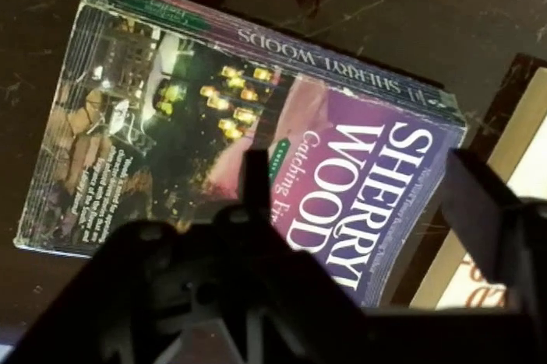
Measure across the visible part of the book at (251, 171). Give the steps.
Physical size: about 16.1 cm
Edges: (51, 105), (413, 226)
Size in the image = sqrt((413 - 51)^2 + (226 - 105)^2) = 382 px
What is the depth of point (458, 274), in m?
0.296
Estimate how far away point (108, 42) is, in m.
0.205
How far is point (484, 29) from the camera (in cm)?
25.7
